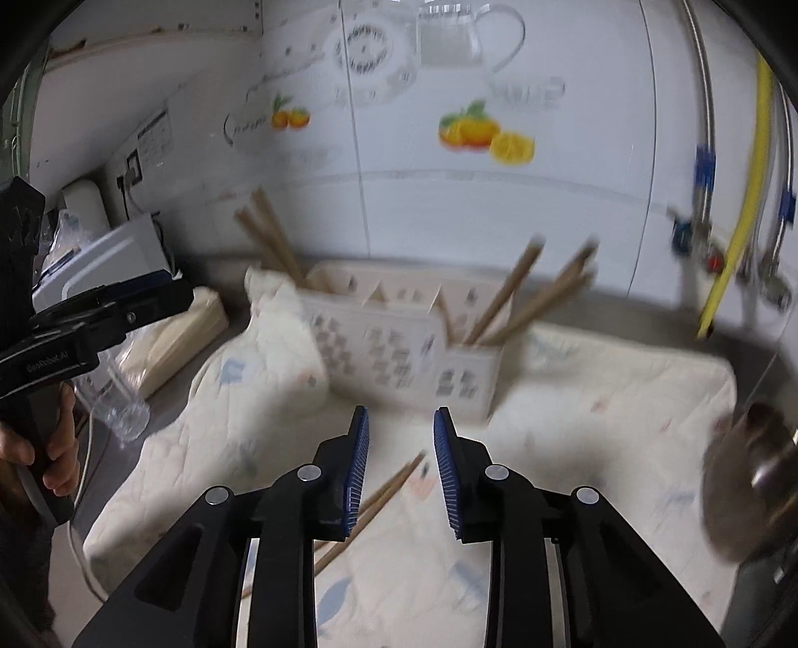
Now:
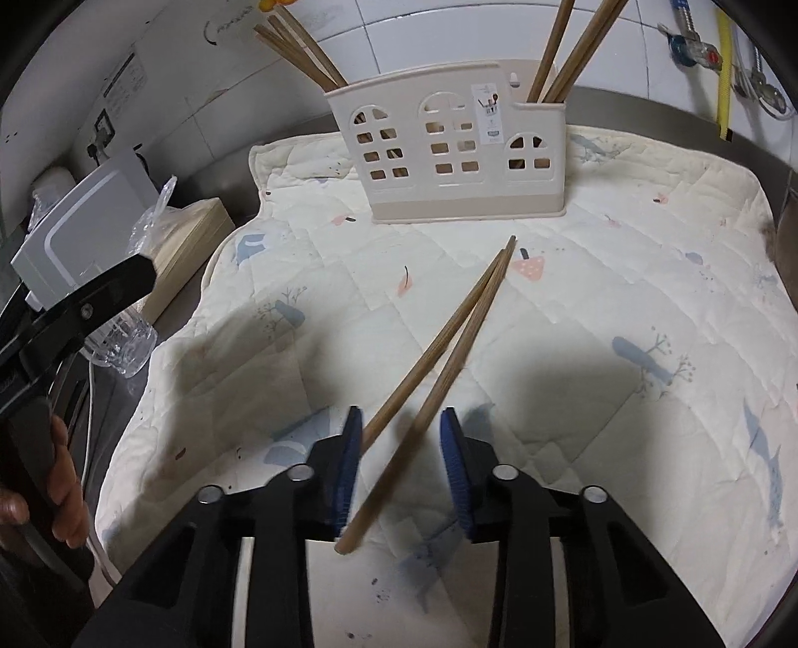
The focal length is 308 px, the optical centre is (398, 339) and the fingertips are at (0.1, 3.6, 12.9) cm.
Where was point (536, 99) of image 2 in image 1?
[473, 343]
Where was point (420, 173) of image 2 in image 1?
[364, 376]
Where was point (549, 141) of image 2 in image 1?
[478, 377]
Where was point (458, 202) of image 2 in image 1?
[392, 403]
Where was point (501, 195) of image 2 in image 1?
[428, 407]
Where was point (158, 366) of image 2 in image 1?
[148, 455]
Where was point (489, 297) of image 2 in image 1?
[378, 506]
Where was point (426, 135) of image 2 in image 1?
[370, 353]
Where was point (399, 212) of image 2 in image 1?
[348, 392]
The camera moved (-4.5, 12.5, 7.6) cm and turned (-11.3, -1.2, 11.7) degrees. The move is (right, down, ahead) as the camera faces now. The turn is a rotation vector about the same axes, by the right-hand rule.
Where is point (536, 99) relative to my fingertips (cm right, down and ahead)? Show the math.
Same point in image 1: (473, 343)
Lens distortion: too large to triangulate
Depth ≈ 16.0 cm
Right of the camera ≈ 10.4 cm
Down from the camera ≈ -17.9 cm
Offset = (right, down, depth) - fingertips = (10.4, -17.9, 16.0) - (0.1, 3.6, 12.9) = (10.3, -21.5, 3.1) cm
If I closed now, would that point be between the fingertips? no
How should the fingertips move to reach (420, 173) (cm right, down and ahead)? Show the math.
Same point in image 1: (364, 376)
Lens distortion: too large to triangulate
Depth ≈ 23.7 cm
Right of the camera ≈ 1.9 cm
Down from the camera ≈ -14.2 cm
Offset = (right, down, depth) - fingertips = (1.9, -14.2, 23.7) - (0.1, 3.6, 12.9) = (1.8, -17.8, 10.8) cm
If I closed now, would that point be between the fingertips? no
